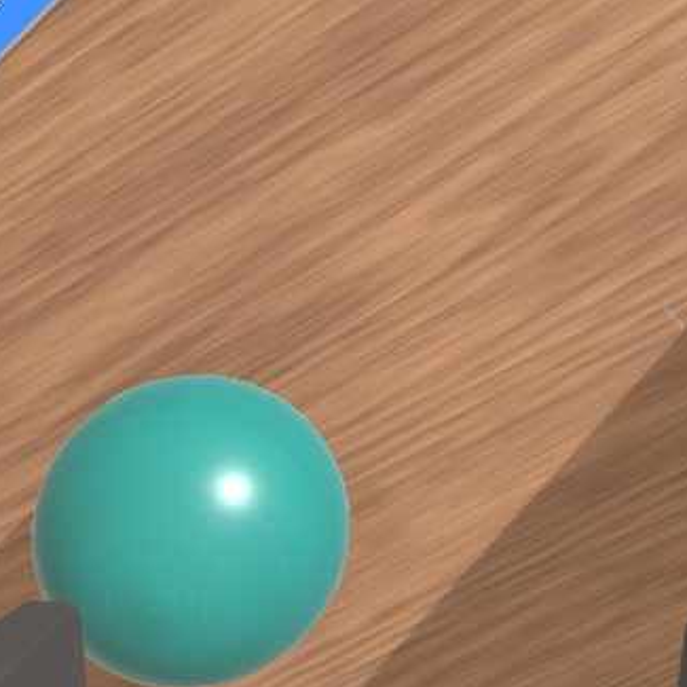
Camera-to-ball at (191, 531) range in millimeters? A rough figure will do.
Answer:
147 millimeters.
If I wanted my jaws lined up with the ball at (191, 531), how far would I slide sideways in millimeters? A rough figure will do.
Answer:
Left by 35 millimeters.
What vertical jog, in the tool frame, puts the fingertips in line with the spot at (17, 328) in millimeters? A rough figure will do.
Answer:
Up by 16 millimeters.
